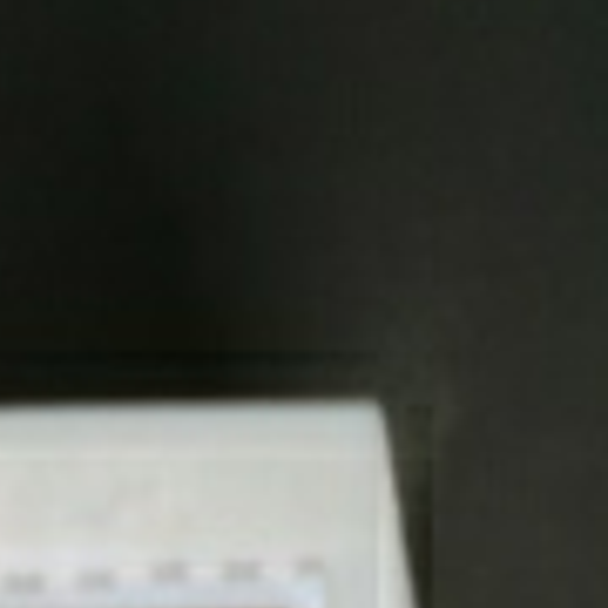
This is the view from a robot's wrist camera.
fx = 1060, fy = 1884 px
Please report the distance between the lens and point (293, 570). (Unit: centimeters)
6.8 cm
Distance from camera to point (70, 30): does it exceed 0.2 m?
no
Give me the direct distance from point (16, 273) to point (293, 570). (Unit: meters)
0.072 m
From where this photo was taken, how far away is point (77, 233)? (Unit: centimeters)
12.9 cm
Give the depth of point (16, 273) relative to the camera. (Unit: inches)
5.1 in
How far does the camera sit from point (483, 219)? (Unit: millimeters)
132 mm
